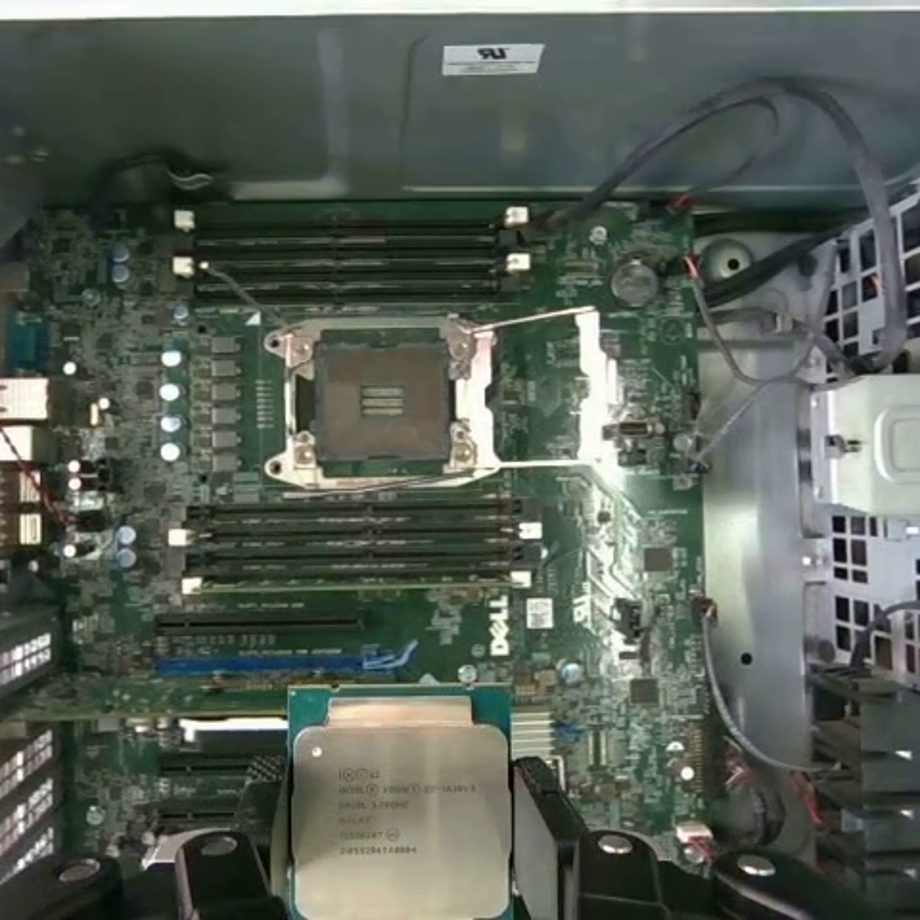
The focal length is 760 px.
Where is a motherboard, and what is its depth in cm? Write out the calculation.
Pixel: (345, 441)
Edges: (4, 534), (699, 528)
Apparent size = √((699 − 4)² + (534 − 528)²) = 695 px
Real size ≈ 30.2 cm
Distance from the camera = focal length × real size ÷ apparent size = 760 × 30.2 ÷ 695 = 33.0 cm
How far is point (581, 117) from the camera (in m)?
0.270
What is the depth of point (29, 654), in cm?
30.0
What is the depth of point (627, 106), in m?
0.260
